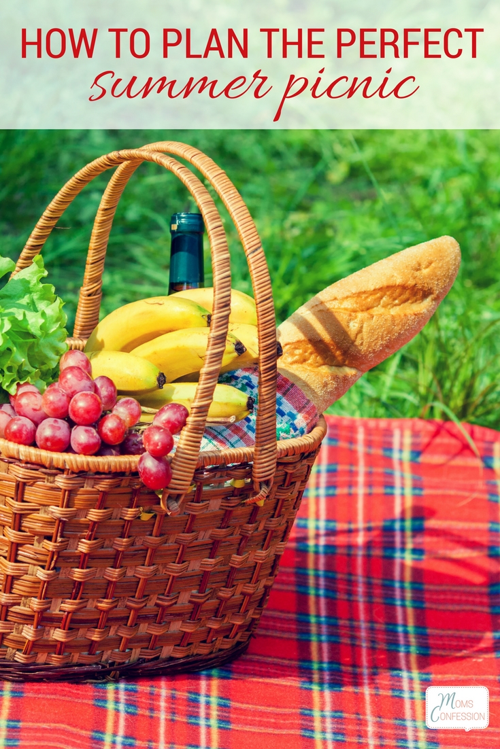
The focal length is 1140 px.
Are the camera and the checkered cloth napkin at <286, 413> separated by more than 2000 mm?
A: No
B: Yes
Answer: A
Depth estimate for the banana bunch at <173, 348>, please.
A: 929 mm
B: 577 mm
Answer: A
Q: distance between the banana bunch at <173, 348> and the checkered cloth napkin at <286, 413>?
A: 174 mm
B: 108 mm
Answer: B
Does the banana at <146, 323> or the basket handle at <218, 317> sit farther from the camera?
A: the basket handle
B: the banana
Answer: B
